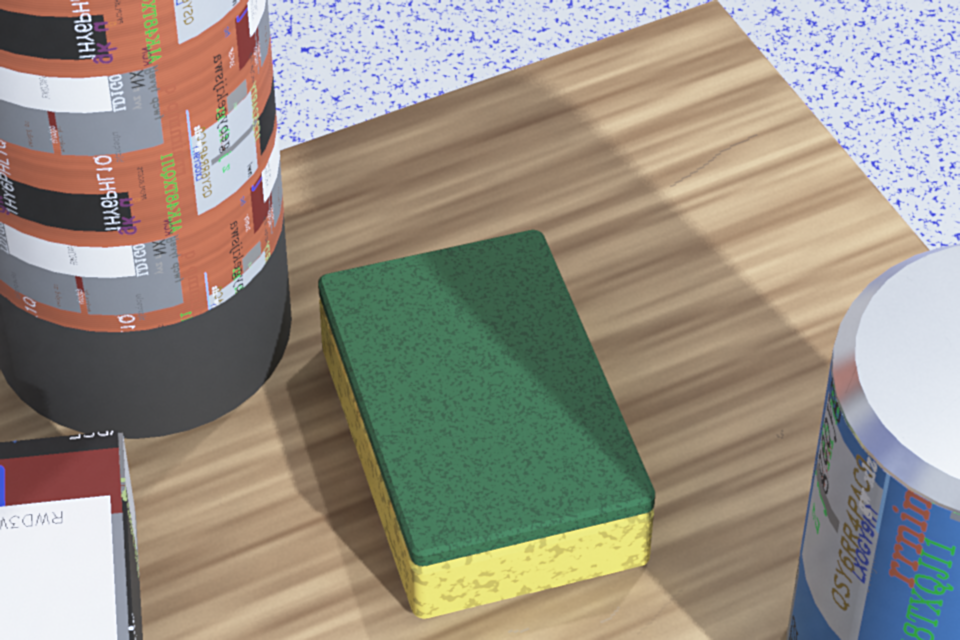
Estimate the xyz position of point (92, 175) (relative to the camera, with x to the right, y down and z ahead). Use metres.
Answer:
(-0.085, -0.032, 0.565)

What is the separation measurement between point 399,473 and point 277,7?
62.92 inches

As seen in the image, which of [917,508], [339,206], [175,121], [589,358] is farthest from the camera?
[339,206]

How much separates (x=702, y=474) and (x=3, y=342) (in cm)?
17.4

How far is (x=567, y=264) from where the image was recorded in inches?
26.51

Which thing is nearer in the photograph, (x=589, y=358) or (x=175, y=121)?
(x=175, y=121)

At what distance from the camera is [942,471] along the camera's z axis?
48.9cm

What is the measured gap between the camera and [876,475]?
498 millimetres

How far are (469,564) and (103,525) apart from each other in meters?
0.083

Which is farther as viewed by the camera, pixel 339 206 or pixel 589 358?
pixel 339 206

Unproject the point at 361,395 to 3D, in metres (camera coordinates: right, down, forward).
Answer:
(-0.028, 0.018, 0.608)

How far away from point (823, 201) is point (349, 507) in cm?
16.1

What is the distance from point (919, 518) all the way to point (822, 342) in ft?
0.537

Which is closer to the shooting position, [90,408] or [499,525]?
[499,525]

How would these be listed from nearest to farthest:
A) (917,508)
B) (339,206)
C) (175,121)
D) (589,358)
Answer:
(917,508), (175,121), (589,358), (339,206)

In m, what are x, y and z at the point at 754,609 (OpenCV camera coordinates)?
(0.064, 0.067, 0.601)

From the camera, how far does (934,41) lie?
213.1 cm

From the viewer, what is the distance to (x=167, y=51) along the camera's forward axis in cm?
54.5

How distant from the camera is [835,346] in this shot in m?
0.514

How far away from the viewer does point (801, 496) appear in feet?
2.044

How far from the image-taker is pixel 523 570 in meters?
0.594

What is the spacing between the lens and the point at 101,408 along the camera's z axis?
626mm

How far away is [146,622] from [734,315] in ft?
0.564
